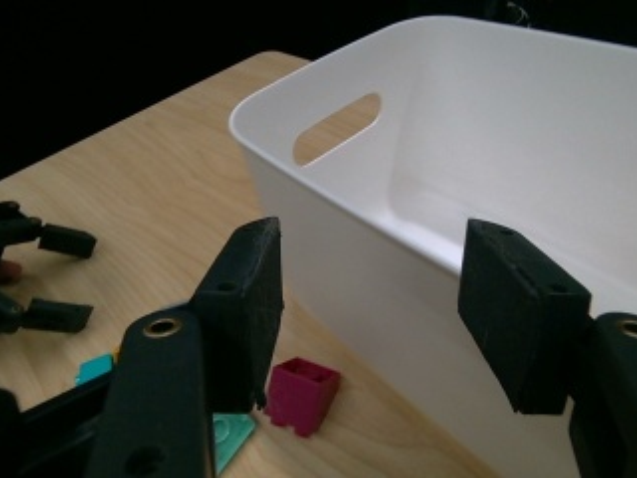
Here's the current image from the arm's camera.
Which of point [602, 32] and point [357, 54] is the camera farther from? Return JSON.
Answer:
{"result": "point [602, 32]"}
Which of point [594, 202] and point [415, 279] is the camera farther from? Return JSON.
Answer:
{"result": "point [594, 202]"}
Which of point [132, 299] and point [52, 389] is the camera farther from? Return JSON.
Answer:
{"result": "point [132, 299]"}
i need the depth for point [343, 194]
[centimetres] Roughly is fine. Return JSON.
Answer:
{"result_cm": 32}
